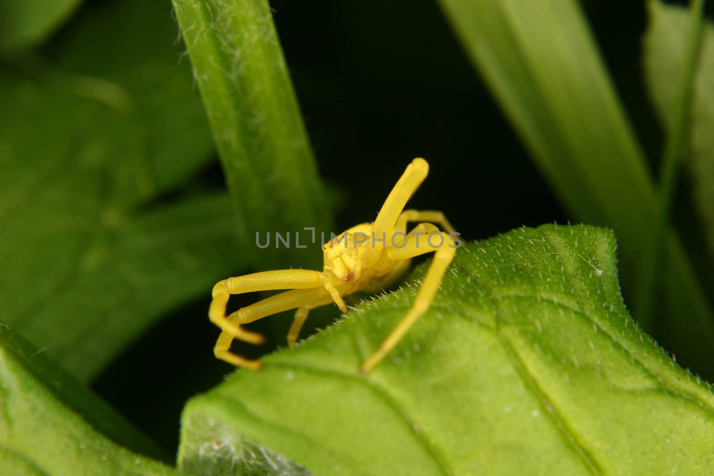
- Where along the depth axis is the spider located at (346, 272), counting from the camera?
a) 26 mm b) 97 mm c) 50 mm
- c)
